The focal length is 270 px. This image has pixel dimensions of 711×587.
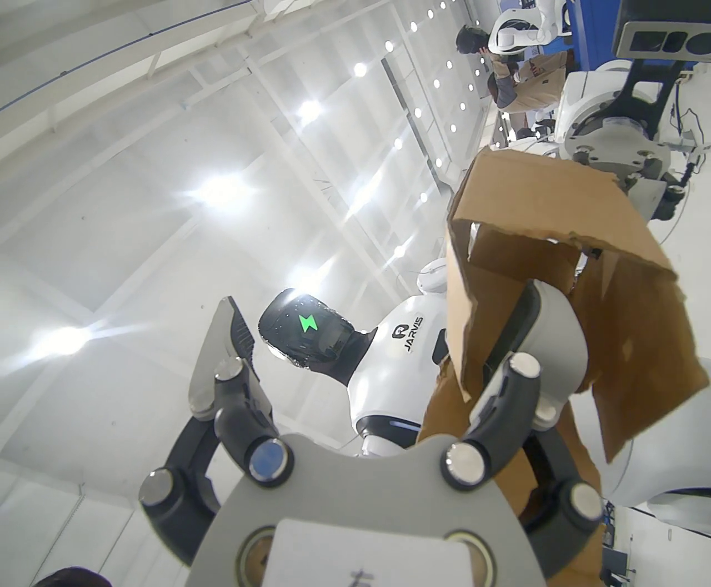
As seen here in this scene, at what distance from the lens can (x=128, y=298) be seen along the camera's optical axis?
305.7 cm

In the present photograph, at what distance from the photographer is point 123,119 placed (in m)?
2.947

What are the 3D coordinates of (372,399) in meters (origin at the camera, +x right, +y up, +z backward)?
(0.006, -0.206, -0.450)

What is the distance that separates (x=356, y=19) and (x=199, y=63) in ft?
10.729

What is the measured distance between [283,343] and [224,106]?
439.8cm

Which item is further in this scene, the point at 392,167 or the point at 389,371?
the point at 392,167

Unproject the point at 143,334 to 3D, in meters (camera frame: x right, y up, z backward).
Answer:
(-2.899, -0.722, -3.171)

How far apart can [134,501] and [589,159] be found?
537.8cm

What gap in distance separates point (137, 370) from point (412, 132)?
6668 millimetres

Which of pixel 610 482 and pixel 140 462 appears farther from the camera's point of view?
pixel 140 462

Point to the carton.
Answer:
(627, 312)

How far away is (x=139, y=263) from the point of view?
10.242ft

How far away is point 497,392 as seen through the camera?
76 mm

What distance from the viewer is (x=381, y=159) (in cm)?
544.6

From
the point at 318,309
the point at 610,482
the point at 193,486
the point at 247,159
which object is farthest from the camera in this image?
the point at 247,159

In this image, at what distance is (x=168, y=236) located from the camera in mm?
3297

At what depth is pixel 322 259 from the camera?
4580mm

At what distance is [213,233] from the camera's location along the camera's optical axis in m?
3.587
